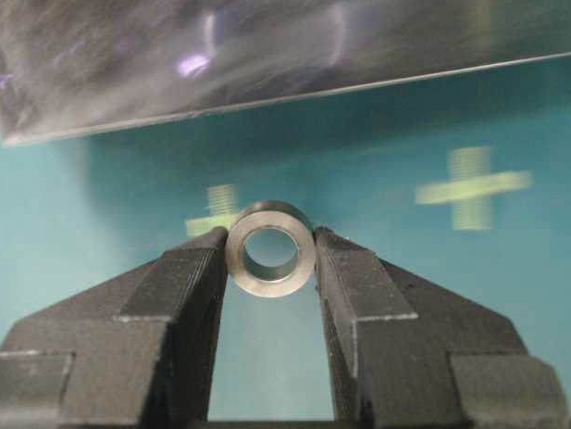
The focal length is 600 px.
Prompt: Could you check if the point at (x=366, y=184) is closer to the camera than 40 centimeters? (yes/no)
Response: Yes.

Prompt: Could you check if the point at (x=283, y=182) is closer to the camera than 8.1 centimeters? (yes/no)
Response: No.

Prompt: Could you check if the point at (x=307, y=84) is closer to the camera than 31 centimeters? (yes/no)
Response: Yes.

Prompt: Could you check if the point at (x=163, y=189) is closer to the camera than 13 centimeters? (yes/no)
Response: No.

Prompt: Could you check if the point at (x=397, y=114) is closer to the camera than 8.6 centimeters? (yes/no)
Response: No.

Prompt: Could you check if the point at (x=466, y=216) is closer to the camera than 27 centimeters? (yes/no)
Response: Yes.

